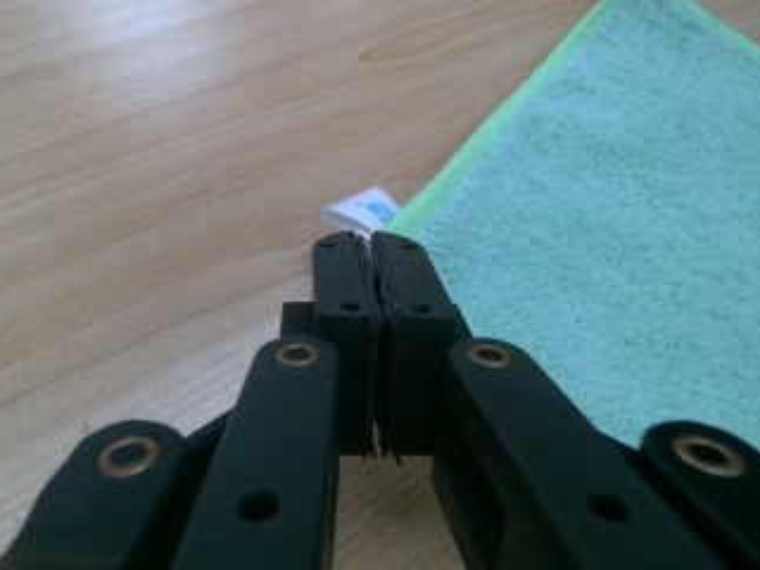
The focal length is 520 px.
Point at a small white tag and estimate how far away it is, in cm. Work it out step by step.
Location: (359, 214)
Edges: (337, 227), (394, 202)
Size in the image = sqrt((394 - 337)^2 + (227 - 202)^2) = 62 px
True size: about 2.1 cm
Distance = focal length * true size / size in the image = 520 * 2.1 / 62 = 17.6 cm
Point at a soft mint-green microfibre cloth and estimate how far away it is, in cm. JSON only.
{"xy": [621, 219], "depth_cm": 17.5}
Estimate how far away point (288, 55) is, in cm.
19.4
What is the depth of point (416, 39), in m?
0.208
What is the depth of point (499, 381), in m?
0.073
